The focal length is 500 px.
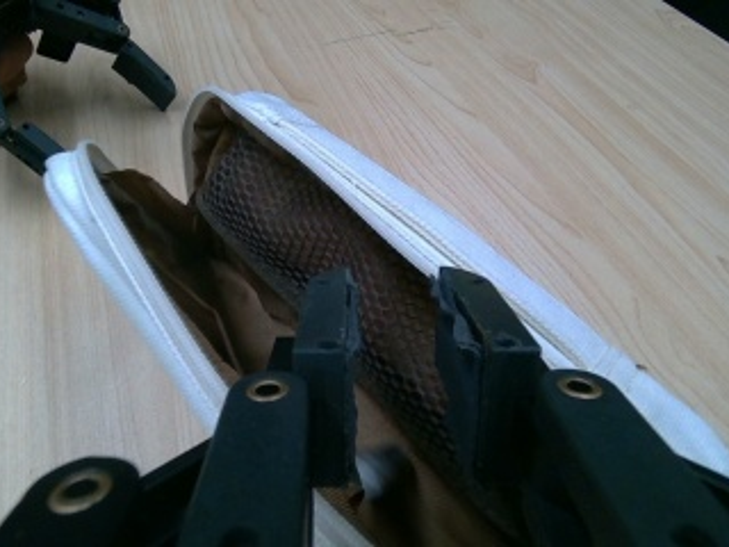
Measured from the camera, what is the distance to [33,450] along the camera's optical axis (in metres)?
0.192

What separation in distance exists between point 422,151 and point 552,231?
0.091 meters

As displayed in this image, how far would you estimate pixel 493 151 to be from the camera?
1.014 feet

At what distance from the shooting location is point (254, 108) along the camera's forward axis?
6.39 inches

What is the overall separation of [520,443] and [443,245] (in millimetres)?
53

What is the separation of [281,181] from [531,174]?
0.180 m

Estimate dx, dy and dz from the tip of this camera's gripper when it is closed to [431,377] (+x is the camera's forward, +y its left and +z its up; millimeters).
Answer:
(28, -12, -21)

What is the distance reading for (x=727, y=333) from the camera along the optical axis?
0.237m

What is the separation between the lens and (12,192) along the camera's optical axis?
27.3 centimetres

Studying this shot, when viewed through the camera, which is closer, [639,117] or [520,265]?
[520,265]

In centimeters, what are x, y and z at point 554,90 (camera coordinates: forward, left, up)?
(34.9, -13.4, 12.9)

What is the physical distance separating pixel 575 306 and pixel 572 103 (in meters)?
0.171

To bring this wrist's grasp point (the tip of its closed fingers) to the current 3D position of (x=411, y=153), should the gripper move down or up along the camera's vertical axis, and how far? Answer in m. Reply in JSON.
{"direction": "up", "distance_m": 0.082}

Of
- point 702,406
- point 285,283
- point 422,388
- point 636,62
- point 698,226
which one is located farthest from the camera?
point 636,62

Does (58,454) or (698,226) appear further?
(698,226)

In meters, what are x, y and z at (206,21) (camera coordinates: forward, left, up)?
(0.390, 0.126, 0.201)

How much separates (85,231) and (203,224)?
80 millimetres

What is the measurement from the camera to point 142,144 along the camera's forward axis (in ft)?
0.998

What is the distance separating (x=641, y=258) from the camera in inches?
10.33

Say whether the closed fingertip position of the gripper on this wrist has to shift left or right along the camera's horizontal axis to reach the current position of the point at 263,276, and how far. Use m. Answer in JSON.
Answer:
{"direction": "left", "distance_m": 0.046}

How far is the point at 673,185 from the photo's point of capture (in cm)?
29.6

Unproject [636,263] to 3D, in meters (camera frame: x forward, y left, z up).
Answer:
(0.260, -0.142, 0.005)

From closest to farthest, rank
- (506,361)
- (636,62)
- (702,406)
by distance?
(506,361), (702,406), (636,62)

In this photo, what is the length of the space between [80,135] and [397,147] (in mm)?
200

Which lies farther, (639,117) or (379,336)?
(639,117)

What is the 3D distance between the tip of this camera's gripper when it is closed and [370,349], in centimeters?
4.6

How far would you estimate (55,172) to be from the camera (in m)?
0.139
